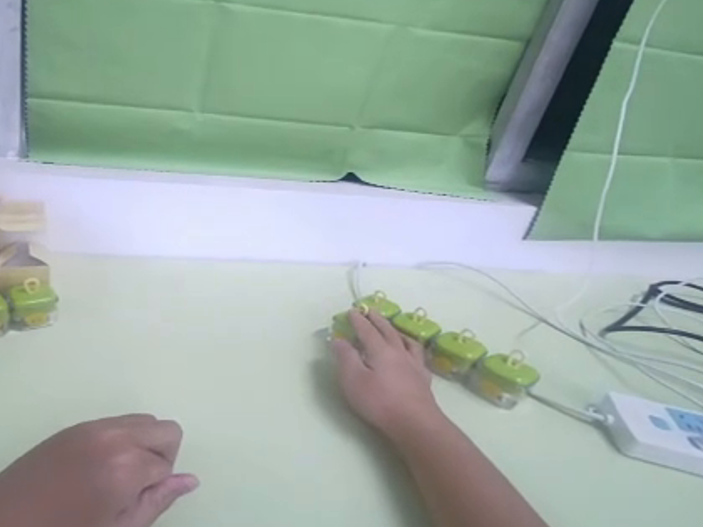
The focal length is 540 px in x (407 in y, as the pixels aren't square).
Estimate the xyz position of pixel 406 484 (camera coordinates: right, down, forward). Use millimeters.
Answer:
(32, 202, 437)

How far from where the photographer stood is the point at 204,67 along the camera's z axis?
2.118 feet

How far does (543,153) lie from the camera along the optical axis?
919 mm

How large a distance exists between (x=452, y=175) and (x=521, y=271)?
0.732 ft

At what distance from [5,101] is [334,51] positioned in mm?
445

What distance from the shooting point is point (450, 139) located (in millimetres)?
905

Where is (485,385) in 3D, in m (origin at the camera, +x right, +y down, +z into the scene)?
(0.119, 0.151, 0.595)

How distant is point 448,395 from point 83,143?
1.945ft

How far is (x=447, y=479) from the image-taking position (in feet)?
1.370

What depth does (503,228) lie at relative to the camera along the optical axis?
91.9cm

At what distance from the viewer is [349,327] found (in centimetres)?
58.4

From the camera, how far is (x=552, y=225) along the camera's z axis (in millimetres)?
912

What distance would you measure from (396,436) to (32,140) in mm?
615

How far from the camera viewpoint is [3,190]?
1.951 ft

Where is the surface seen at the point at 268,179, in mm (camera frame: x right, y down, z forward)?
(-115, -154, 738)

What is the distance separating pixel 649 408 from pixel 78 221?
666 mm

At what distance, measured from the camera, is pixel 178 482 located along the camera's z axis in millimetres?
348
